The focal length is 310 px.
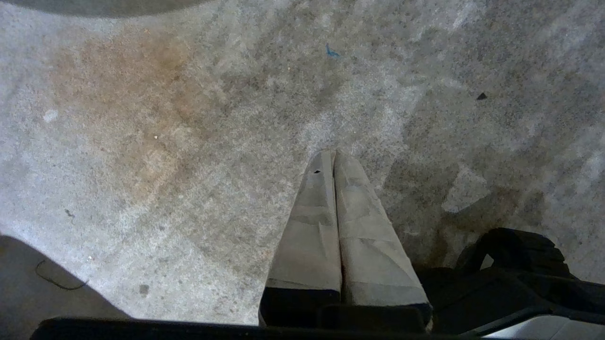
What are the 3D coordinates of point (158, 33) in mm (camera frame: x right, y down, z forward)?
(-217, -215, 454)

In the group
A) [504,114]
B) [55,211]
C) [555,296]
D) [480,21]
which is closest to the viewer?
[555,296]

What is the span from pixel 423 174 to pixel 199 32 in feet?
1.362

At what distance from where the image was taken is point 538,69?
45.2 cm

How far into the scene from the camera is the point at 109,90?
480 millimetres

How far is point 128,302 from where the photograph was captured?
588 millimetres

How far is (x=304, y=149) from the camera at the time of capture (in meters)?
0.496

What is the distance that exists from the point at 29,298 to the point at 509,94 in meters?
0.929

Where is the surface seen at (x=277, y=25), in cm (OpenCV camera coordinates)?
(-3.8, -22.2, 44.7)

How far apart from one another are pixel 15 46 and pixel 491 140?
2.480 feet

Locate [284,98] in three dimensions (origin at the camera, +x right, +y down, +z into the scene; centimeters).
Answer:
(-2.8, -12.1, 47.5)

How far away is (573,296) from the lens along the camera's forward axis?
0.320 meters

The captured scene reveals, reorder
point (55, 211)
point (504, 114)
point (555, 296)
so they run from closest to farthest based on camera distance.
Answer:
point (555, 296)
point (504, 114)
point (55, 211)

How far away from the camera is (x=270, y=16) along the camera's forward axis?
44.4 cm

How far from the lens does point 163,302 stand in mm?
585

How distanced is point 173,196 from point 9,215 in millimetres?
306

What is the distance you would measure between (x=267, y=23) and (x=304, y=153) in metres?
0.201

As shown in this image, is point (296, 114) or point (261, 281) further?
point (261, 281)

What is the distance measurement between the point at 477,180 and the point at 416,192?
0.330 ft

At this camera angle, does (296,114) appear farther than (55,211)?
No

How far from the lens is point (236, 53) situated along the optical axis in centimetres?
45.9

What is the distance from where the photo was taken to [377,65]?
0.458 meters

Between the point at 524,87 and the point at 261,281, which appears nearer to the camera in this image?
the point at 524,87
